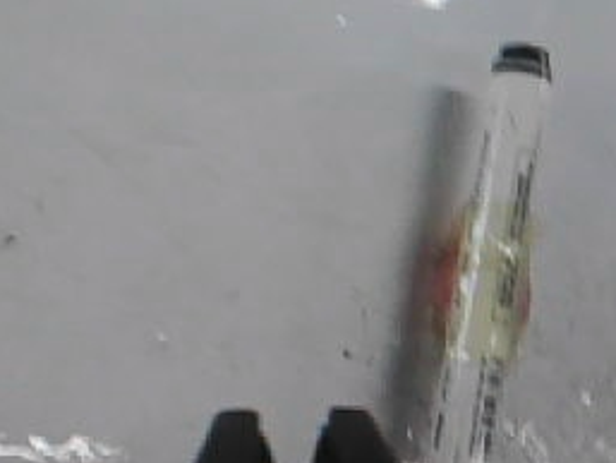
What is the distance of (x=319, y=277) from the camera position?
29.5cm

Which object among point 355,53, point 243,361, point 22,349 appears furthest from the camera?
point 355,53

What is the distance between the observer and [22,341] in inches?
10.07

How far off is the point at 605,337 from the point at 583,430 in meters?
0.027

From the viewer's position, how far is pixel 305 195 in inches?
11.57

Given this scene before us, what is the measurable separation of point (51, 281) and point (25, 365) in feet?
0.061

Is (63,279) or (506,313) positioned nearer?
(63,279)

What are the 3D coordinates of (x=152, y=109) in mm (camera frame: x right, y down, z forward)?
(-36, -29, 274)

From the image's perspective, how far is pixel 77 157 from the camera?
26.4cm

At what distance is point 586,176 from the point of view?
1.124 feet

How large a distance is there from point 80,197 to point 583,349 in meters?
0.154

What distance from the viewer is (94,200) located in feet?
0.872

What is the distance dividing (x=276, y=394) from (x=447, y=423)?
5.2cm

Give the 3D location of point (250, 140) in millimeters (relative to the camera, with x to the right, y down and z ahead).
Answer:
(-14, -22, 287)

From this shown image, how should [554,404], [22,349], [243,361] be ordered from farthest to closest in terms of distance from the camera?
[554,404]
[243,361]
[22,349]

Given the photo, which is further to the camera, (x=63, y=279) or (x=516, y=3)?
(x=516, y=3)

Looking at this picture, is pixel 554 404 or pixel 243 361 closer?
pixel 243 361

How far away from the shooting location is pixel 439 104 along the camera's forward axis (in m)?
0.317

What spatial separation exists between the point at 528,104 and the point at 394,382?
0.086 metres

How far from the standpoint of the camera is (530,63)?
0.325 meters

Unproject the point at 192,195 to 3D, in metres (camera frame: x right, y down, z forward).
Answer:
(-0.027, -0.009, 0.278)

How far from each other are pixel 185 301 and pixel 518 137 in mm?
108

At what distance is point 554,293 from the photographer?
1.097 feet
